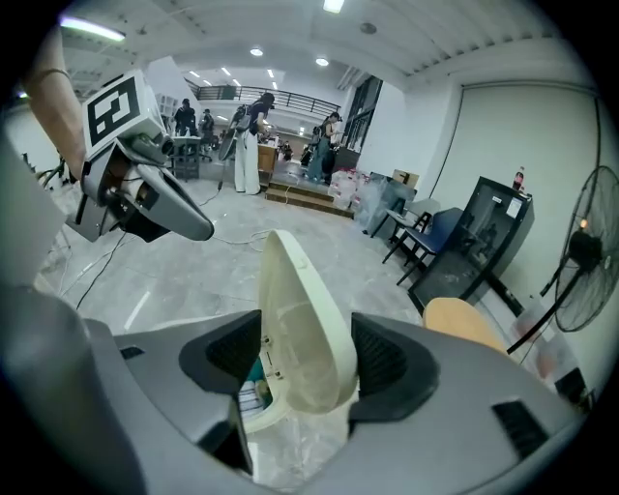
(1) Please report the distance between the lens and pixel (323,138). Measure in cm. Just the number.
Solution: 261.6
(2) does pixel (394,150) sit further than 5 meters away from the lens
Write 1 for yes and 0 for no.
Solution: 0
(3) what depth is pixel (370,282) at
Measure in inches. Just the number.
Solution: 43.0
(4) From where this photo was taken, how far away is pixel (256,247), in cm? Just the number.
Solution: 112.4
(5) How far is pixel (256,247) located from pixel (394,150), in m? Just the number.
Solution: 2.778
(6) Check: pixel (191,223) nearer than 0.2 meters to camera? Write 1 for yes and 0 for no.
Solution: 1
